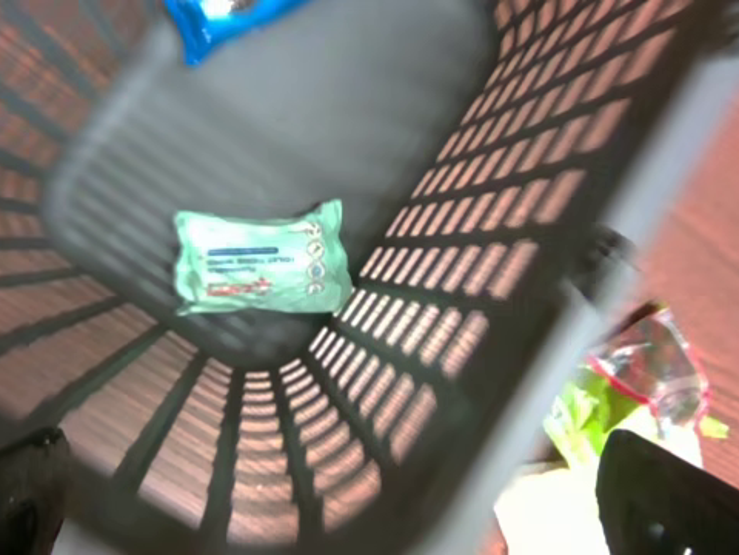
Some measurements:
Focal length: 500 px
Teleop check — nudging the hand 10 centimeters forward, would it still be short of the mint-green pack located at (268, 264)?
Yes.

Relative to the hand, does the mint-green pack located at (268, 264) fall on the left or right?
Left.

